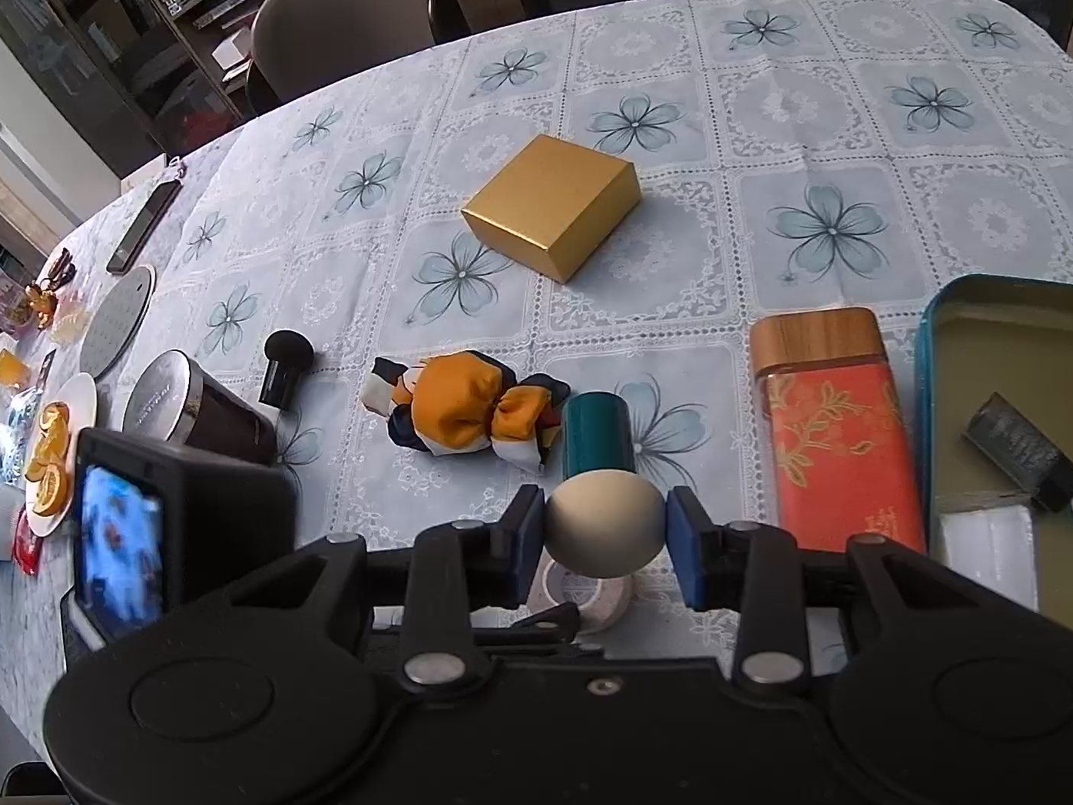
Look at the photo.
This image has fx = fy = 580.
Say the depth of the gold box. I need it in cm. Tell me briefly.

35.9 centimetres.

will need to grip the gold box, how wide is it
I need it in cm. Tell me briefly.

Maybe 9.4 centimetres.

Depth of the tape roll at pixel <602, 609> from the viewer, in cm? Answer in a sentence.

The tape roll at pixel <602, 609> sits about 25.0 centimetres away.

